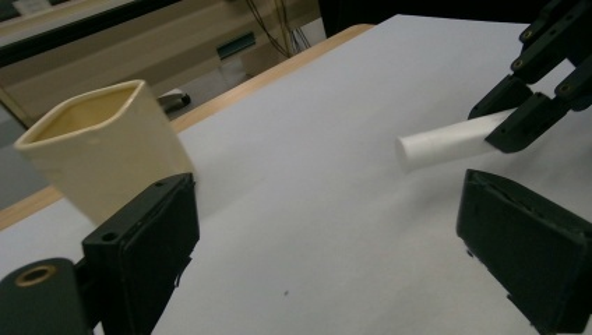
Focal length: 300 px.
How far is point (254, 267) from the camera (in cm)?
22.2
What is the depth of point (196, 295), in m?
0.215
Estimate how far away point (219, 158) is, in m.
0.337
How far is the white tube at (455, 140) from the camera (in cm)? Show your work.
Physical size ≈ 2.3 cm
Edge pixels: (452, 125), (460, 158)
Size in the image = sqrt((460 - 452)^2 + (158 - 125)^2) = 34 px
Distance = focal length * physical size / size in the image = 300 * 2.3 / 34 = 20.3 cm
